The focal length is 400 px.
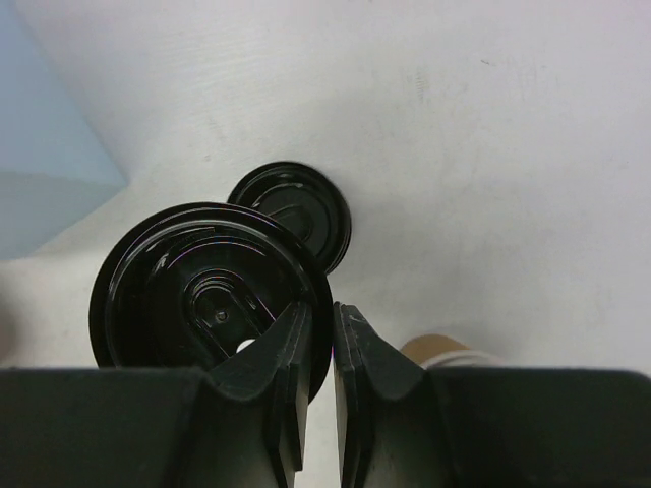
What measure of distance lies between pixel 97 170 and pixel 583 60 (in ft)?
1.286

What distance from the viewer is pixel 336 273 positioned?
0.321 meters

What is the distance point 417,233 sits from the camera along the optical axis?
1.047ft

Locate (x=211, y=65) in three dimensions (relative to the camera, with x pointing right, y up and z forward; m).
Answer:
(-0.088, 0.140, 0.313)

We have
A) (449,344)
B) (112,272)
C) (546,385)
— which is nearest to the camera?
(546,385)

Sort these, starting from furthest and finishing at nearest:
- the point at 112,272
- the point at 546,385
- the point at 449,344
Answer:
the point at 449,344
the point at 112,272
the point at 546,385

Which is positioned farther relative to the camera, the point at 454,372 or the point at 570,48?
the point at 570,48

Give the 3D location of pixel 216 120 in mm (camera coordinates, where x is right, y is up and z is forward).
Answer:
(-85, 97, 315)

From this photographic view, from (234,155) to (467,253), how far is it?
7.92 inches

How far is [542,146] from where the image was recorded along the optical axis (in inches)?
12.43

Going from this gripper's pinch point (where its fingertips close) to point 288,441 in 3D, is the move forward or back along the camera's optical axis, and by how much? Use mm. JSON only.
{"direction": "back", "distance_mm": 69}

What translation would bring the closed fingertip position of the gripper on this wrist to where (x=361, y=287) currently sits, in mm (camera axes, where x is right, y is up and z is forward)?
(33, -17, 172)

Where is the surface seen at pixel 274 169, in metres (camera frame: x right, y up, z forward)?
(-0.034, 0.051, 0.278)

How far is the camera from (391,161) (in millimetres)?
316

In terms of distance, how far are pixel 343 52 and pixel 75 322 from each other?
306mm

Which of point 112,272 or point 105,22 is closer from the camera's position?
point 112,272

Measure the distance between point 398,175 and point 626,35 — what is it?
0.690ft

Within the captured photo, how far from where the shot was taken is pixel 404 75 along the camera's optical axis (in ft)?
1.028

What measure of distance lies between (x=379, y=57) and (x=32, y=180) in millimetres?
253

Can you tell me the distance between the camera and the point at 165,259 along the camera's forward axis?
15.3cm

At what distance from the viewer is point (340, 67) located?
313mm

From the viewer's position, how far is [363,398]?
0.062 metres

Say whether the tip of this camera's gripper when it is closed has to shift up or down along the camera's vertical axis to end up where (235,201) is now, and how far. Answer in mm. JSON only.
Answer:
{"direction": "up", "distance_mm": 47}

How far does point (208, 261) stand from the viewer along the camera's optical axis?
0.156m

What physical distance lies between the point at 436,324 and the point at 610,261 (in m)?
0.149

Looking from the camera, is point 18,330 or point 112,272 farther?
point 18,330

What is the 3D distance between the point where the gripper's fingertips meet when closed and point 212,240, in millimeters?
44
